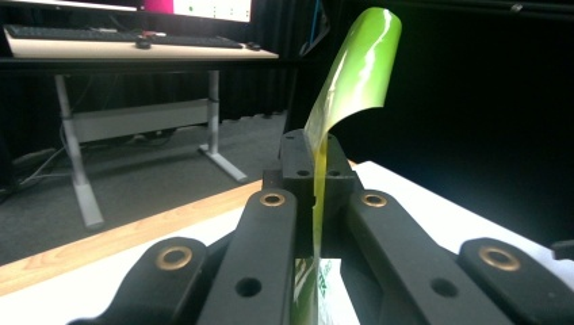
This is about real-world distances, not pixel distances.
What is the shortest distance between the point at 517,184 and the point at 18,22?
6.616 ft

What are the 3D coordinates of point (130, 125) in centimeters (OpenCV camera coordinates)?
(-84.5, -20.3, 158.1)

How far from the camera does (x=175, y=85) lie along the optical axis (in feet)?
6.569

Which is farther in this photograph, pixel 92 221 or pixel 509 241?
pixel 92 221

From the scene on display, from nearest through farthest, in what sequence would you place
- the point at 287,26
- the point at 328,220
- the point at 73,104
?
the point at 328,220 → the point at 73,104 → the point at 287,26

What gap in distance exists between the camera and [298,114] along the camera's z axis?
1.584 metres

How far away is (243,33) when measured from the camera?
2.151 metres

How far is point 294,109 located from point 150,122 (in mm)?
812

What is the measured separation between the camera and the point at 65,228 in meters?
1.251

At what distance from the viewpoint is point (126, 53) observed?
3.292 ft

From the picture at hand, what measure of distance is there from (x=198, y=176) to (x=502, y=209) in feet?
4.812

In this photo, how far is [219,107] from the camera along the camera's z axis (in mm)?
2386

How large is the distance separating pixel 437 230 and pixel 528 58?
728 mm

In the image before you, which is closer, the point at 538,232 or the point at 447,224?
the point at 447,224

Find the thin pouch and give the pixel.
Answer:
[352,75]

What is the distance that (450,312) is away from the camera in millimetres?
45

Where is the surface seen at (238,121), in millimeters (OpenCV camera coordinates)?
(-429, -372, 2630)

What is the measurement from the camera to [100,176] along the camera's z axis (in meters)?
1.610
